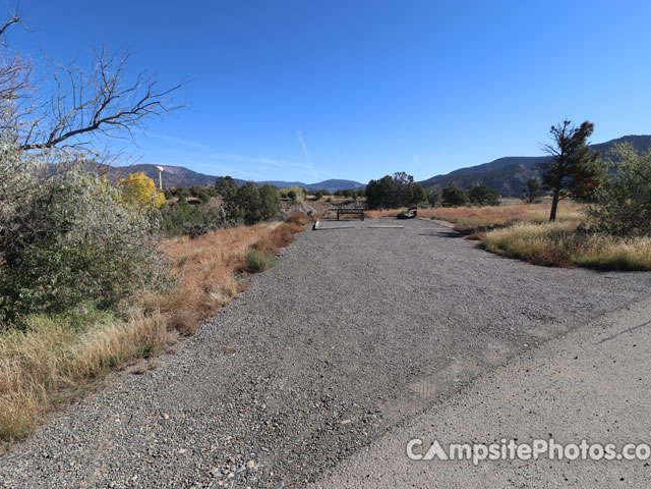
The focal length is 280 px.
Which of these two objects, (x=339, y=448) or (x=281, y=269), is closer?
(x=339, y=448)

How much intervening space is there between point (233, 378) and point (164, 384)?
730mm

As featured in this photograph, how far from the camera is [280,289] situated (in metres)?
6.52

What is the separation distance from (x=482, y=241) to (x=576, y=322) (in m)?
8.05

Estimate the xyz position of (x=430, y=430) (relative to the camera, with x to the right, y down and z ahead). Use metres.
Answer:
(0.89, 1.57, 2.32)

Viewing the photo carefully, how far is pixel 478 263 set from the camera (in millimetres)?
8513

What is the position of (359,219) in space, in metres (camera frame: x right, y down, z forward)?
(2.86, -2.06, 22.88)

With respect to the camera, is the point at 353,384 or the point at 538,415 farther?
the point at 353,384

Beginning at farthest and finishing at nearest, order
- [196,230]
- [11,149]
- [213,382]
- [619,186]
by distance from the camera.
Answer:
[196,230]
[619,186]
[11,149]
[213,382]

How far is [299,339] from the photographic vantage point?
415 cm

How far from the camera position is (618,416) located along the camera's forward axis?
7.55 feet

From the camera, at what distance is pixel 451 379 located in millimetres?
2999

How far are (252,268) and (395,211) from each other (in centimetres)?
2277

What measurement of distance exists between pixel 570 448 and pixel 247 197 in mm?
24103

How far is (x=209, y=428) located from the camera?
8.12 feet

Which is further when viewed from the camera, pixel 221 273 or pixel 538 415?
pixel 221 273

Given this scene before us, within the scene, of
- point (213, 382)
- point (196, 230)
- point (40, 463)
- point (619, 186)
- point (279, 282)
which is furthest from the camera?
point (196, 230)

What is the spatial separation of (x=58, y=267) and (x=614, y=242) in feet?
43.8

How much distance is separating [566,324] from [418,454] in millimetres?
3633

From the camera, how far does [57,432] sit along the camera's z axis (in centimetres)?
242

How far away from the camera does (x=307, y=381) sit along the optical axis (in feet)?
10.2

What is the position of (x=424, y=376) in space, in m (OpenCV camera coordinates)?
(1.12, 1.48, 3.09)

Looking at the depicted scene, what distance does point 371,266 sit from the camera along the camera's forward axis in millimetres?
8343
